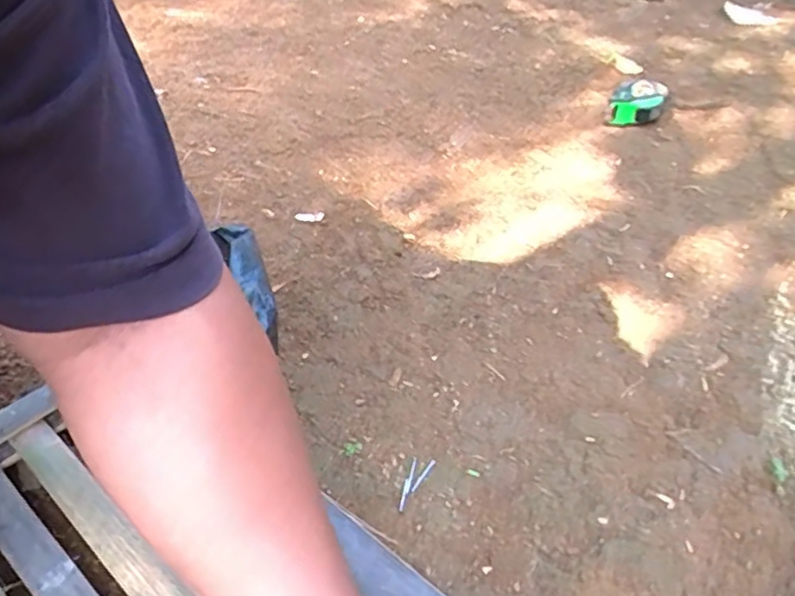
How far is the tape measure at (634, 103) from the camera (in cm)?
83.0
